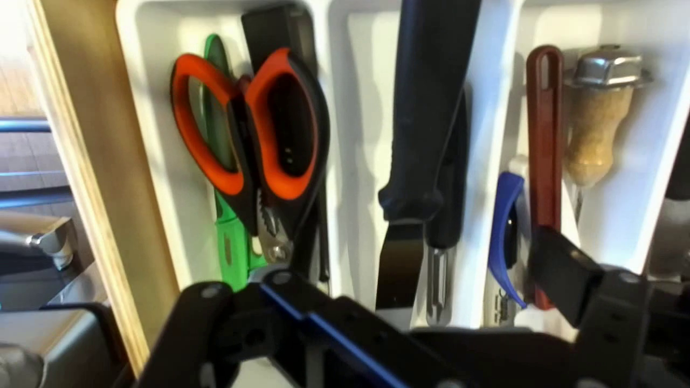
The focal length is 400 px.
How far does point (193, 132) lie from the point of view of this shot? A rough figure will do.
~9in
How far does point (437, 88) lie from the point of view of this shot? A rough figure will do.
~6in
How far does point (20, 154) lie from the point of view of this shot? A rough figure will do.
~41in
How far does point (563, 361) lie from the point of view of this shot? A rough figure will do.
~3in
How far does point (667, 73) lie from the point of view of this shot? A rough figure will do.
~8in
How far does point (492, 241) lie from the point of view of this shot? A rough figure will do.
~10in
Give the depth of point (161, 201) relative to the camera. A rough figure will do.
~9in
